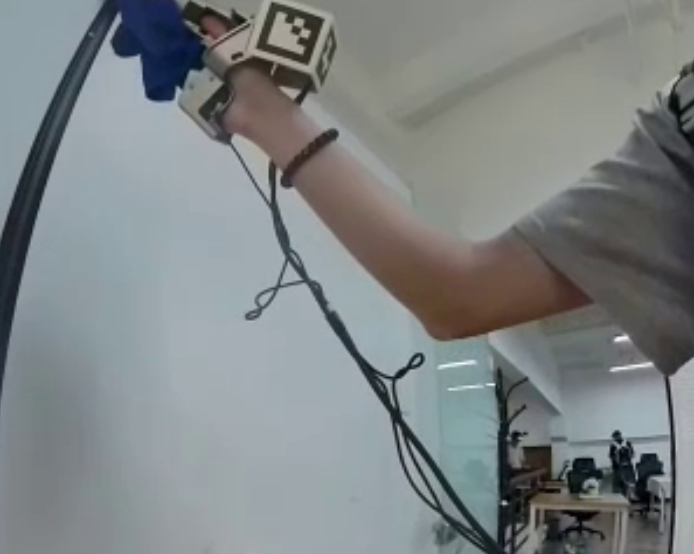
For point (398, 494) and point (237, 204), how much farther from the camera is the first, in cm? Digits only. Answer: 15.5
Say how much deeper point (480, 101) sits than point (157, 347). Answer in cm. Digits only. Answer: 209.3
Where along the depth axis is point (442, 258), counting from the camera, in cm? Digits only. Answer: 34.5
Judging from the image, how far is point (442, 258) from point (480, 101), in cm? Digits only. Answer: 279.7
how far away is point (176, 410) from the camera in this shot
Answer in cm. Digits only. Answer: 55.5
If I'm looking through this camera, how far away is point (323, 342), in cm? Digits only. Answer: 96.7
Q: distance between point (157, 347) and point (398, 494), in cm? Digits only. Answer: 92.6
